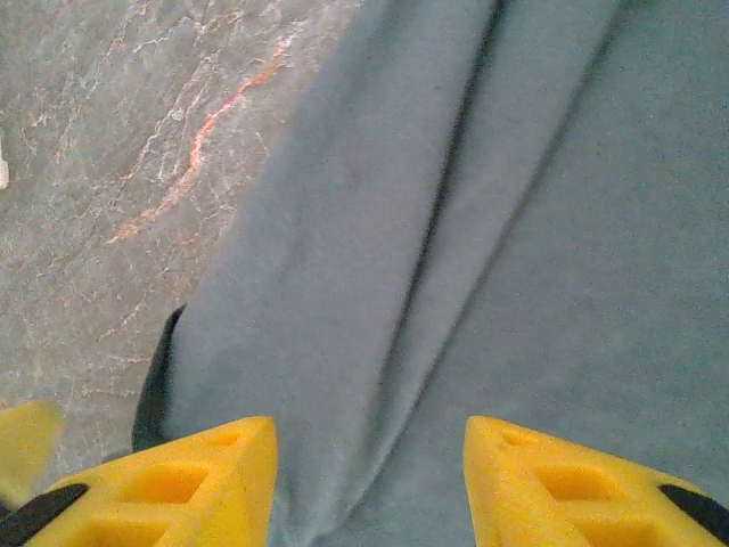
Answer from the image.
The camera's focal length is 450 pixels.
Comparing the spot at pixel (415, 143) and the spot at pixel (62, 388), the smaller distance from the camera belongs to the spot at pixel (415, 143).
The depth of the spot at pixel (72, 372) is 32.3 centimetres.
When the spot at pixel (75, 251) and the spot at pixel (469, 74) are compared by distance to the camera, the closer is the spot at pixel (469, 74).
